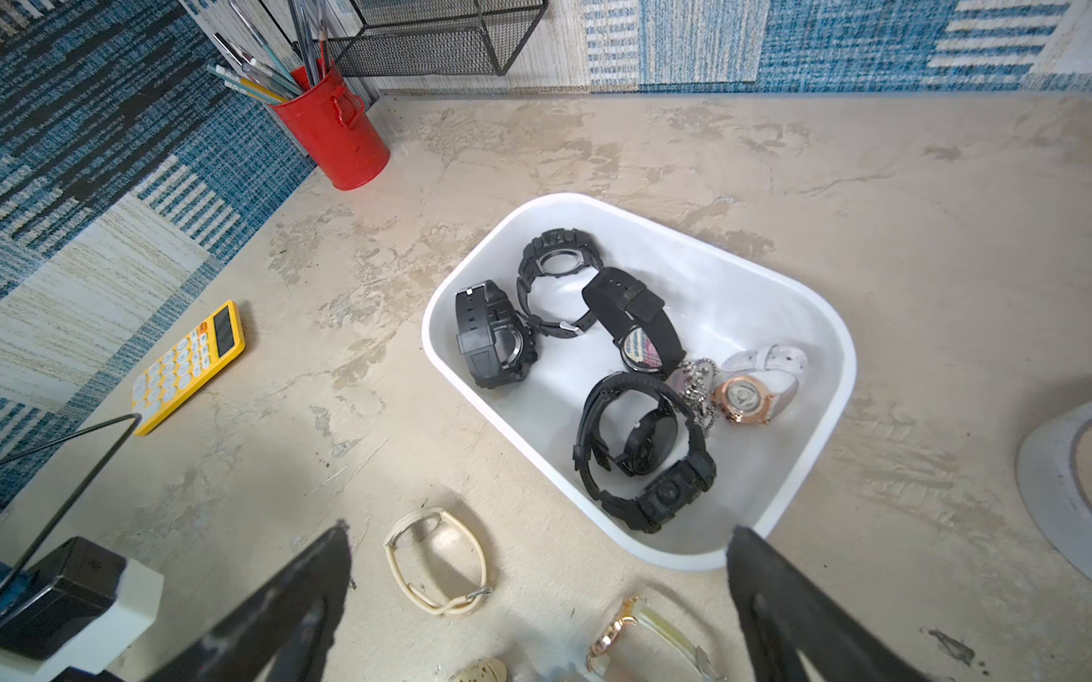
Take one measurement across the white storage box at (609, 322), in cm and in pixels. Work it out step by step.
Actual size ≈ 25.7 cm
Opposite edges: (500, 224), (797, 490)
Size in pixels = √((797 - 500)² + (490 - 224)²) = 399 px
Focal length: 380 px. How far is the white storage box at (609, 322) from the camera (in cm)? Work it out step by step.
Distance from the camera = focal length · actual size / size in pixels = 380 · 25.7 / 399 = 24.5 cm
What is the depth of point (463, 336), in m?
0.260
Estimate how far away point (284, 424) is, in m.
0.360
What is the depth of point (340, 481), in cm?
31.3
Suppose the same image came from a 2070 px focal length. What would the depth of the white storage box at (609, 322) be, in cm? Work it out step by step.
Distance from the camera = focal length · actual size / size in pixels = 2070 · 25.7 / 399 = 133.3 cm
